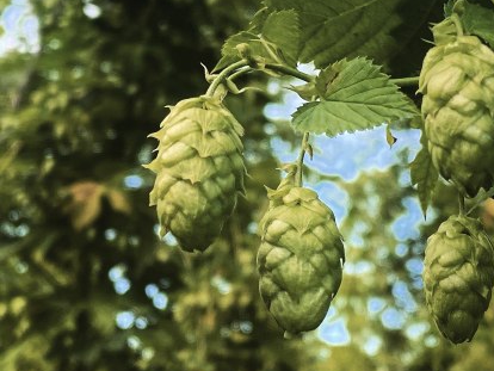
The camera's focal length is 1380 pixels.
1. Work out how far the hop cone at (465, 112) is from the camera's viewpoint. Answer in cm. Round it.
35 cm.
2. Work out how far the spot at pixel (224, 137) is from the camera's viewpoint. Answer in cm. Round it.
39 cm.
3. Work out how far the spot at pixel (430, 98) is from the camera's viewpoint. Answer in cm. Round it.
36 cm.
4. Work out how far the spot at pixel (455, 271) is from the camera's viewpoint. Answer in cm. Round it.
41 cm.
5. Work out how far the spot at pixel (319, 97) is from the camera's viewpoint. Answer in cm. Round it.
44 cm.
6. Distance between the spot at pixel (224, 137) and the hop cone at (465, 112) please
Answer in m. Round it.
0.08 m.
